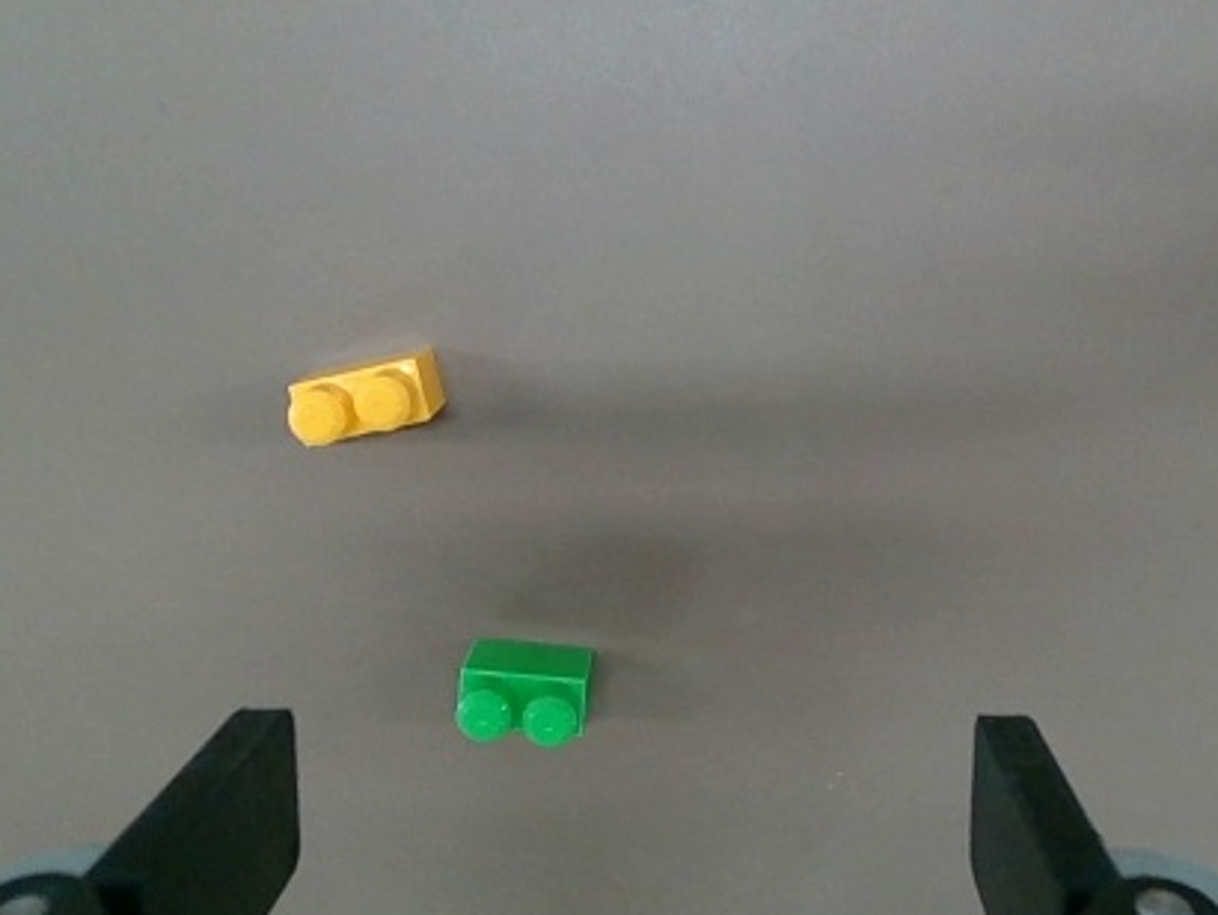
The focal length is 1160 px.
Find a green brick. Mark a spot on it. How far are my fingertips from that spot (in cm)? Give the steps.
Where the fingertips would meet: at (641, 742), depth: about 16.4 cm
Green brick: at (530, 687), depth: about 56.5 cm
Ahead = object depth - fingertip depth = 56.5 - 16.4 = 40.1 cm
Right of the fingertips: about -8.0 cm
Down from the fingertips: about 12.5 cm
Distance = sqrt(ahead^2 + right^2 + down^2) = sqrt(40.1^2 + (-8.0)^2 + 12.5^2) = 42.8 cm
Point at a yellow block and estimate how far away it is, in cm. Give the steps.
Position in the image: (337, 405)
Edge pixels: (290, 418), (440, 381)
Size in the image = sqrt((440 - 290)^2 + (418 - 381)^2) = 154 px
Real size: about 7.0 cm
Distance = focal length * real size / size in the image = 1160 * 7.0 / 154 = 52.7 cm
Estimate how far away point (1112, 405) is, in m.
0.594
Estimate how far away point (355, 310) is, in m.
0.578
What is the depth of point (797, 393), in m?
0.589
